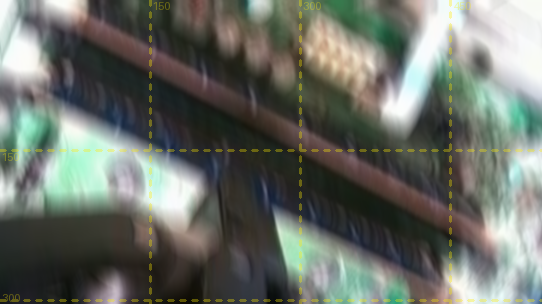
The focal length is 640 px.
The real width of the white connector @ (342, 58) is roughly 11 mm.
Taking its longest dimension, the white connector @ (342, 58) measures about 20 mm.
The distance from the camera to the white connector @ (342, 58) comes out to 181 mm.
